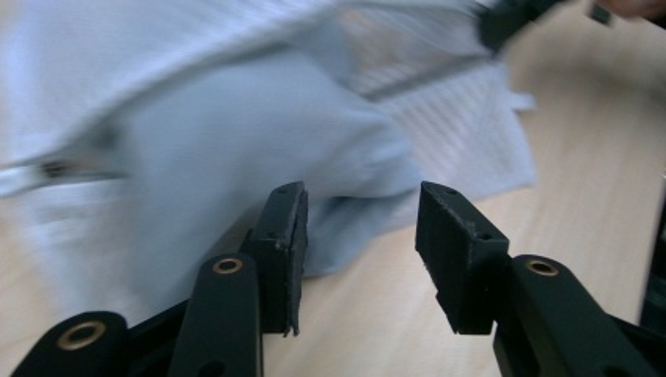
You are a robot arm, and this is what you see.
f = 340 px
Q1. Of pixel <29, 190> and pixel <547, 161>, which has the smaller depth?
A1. Pixel <29, 190>.

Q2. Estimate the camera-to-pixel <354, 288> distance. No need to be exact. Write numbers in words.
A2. Seventeen centimetres.

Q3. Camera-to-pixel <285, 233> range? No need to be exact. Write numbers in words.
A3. Seven centimetres.

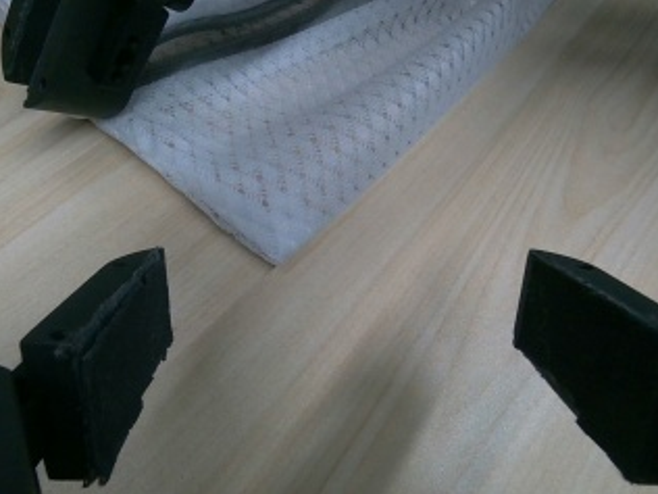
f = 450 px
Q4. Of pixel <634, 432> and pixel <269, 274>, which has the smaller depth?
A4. Pixel <634, 432>.

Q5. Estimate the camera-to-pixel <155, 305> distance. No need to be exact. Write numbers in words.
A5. Eight centimetres.

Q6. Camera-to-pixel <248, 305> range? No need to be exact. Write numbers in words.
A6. Twelve centimetres.

